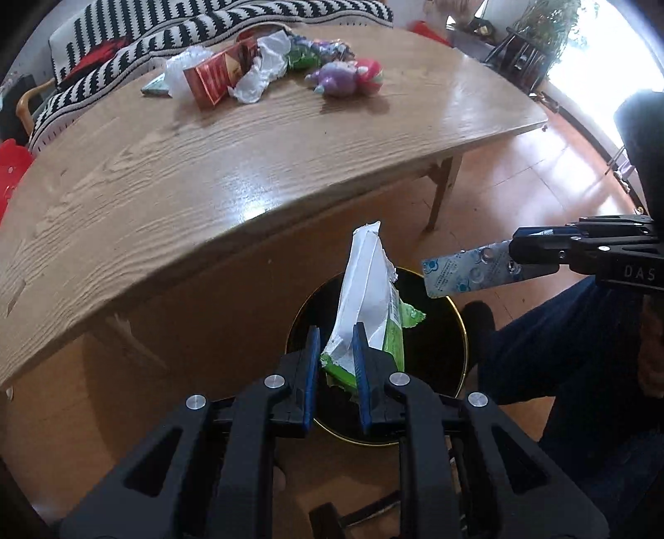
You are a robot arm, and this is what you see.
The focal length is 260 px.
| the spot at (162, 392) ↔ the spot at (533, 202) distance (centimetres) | 143.2 |
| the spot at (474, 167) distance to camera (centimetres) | 84.0 |
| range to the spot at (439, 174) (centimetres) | 49.0 |
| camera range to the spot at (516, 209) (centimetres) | 76.9 |
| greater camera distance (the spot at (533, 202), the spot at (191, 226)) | spot at (533, 202) |
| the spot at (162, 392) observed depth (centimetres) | 46.1 |
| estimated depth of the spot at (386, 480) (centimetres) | 41.5 |
